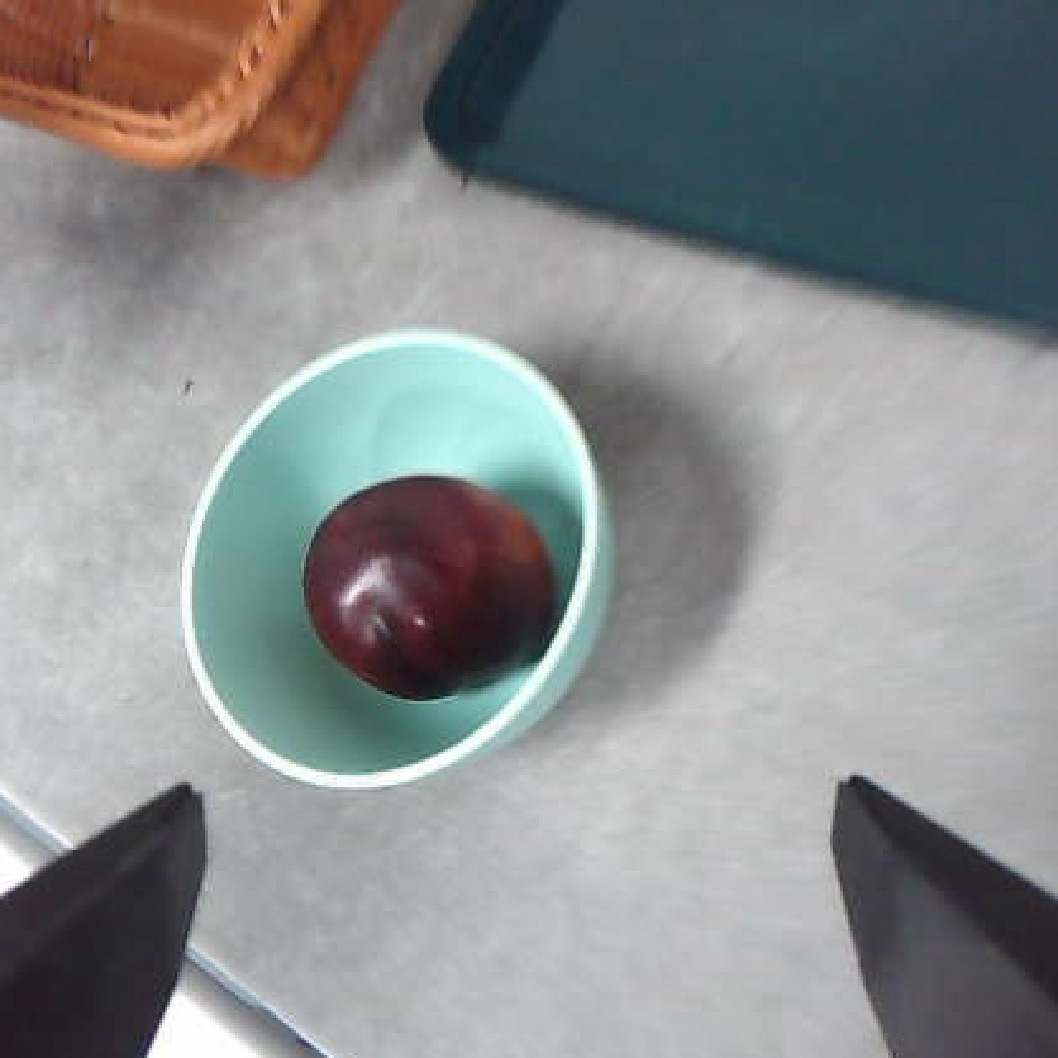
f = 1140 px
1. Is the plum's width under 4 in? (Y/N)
Y
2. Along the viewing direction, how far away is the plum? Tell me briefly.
Roughly 10.9 in from the viewpoint.
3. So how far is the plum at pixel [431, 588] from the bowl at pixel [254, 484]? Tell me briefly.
About 2.8 in apart.
